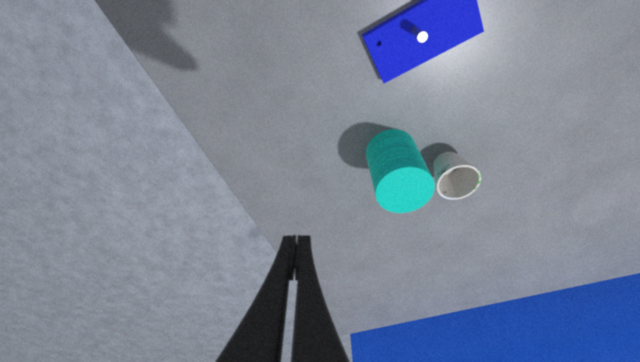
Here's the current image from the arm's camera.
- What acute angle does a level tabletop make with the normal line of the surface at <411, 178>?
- Approximately 90°.
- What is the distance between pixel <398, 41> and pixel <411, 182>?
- Approximately 13.1 cm.
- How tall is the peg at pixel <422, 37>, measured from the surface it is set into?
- Approximately 2.6 cm.
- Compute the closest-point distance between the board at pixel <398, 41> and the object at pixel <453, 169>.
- Approximately 11.1 cm.
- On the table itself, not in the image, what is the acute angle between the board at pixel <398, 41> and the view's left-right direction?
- Approximately 29°.
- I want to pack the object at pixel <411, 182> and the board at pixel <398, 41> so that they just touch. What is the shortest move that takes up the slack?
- Approximately 5.7 cm.
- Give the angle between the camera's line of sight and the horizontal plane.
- Approximately 54°.
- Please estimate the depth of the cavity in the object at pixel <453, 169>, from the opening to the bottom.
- Approximately 3.6 cm.
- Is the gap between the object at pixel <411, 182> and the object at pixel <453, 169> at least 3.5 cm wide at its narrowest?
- No.
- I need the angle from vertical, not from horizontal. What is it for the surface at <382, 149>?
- Approximately 0°.
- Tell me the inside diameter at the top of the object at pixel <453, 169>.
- Approximately 4.3 cm.
